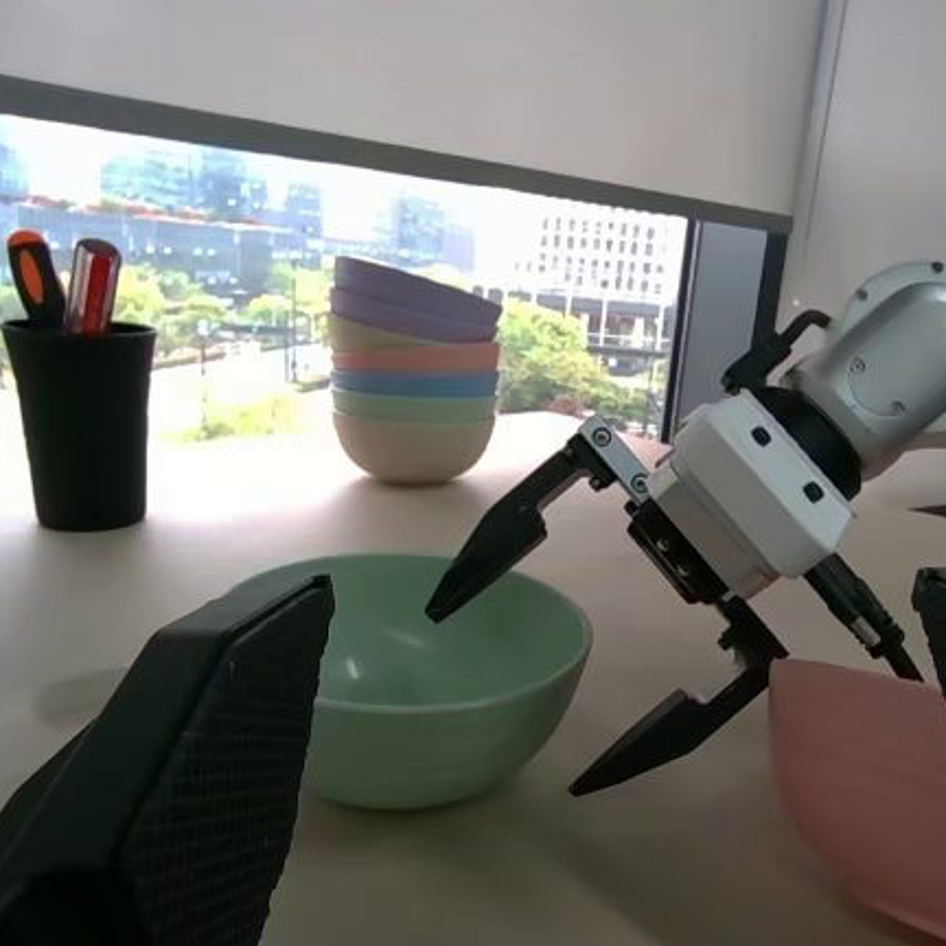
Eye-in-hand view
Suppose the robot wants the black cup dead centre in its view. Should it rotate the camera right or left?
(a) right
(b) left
b
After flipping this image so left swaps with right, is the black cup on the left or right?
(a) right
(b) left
a
